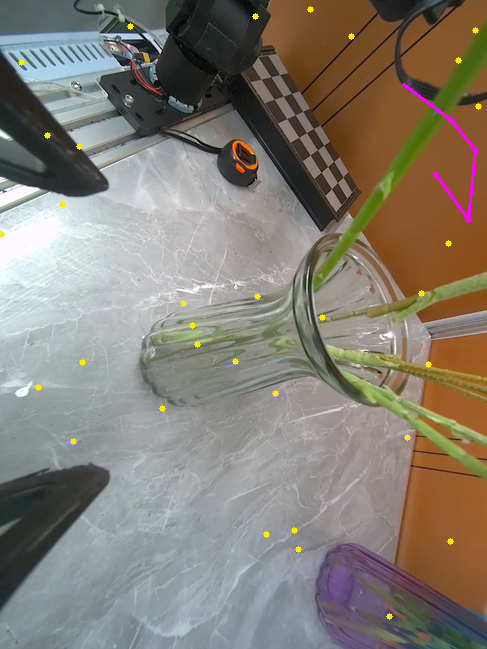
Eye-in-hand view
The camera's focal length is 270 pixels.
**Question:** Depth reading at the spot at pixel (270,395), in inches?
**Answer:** 15 inches

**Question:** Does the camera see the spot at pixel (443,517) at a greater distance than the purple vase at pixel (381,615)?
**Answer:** Yes

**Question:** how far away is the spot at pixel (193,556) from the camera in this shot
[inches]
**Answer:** 11 inches

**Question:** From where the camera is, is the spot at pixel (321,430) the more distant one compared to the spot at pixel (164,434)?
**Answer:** Yes

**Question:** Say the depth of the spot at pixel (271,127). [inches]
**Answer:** 19 inches

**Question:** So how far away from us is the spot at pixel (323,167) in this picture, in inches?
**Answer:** 21 inches

